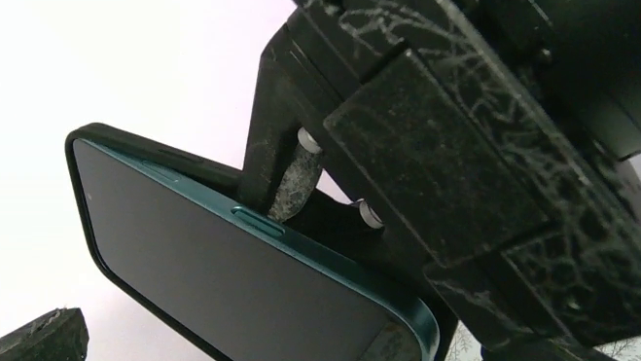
Q1. How far is the phone at pixel [311, 326] from my fingertips, in centimeters?
A1. 2.9cm.

